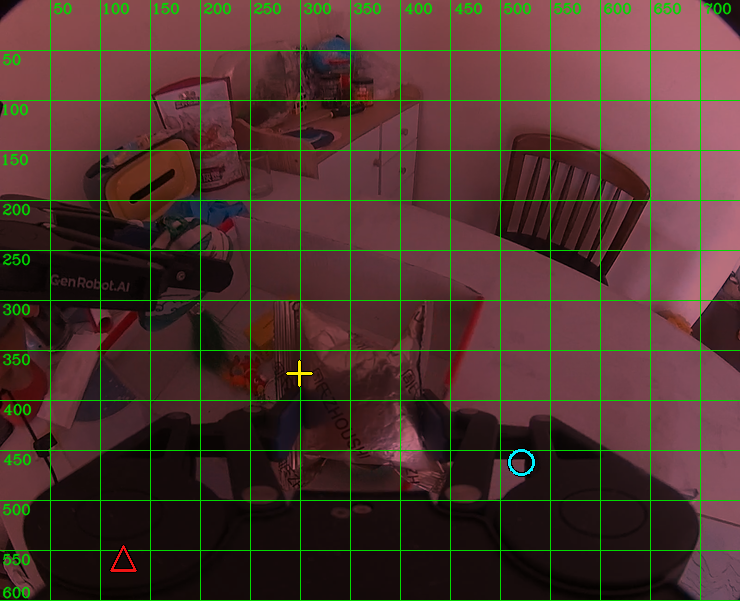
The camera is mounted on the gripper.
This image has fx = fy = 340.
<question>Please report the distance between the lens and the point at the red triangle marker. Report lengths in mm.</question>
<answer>approximately 33 millimetres</answer>
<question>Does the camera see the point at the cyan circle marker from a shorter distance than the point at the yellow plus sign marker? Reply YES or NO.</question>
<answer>NO</answer>
